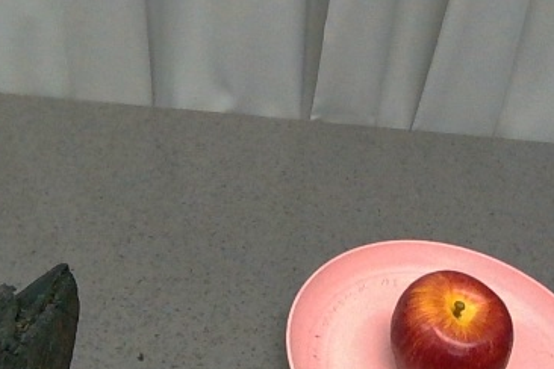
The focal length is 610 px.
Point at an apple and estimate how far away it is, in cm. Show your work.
Location: (453, 334)
Edge pixels: (391, 337), (512, 337)
Span in pixels = 512 - 391 = 121 px
True span: about 7.7 cm
Depth = focal length * true span / span in pixels = 610 * 7.7 / 121 = 38.8 cm
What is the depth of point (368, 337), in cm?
45.6
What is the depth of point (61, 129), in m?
0.71
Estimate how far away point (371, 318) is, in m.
0.47
